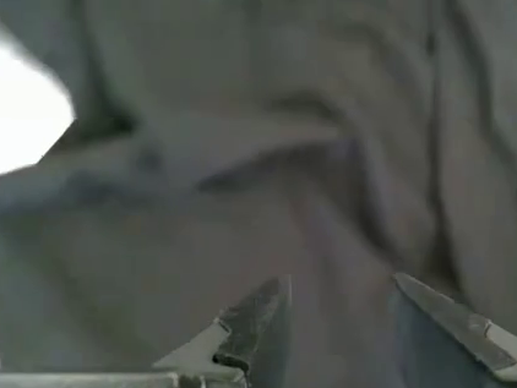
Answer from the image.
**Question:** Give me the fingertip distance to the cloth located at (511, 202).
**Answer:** About 173 millimetres

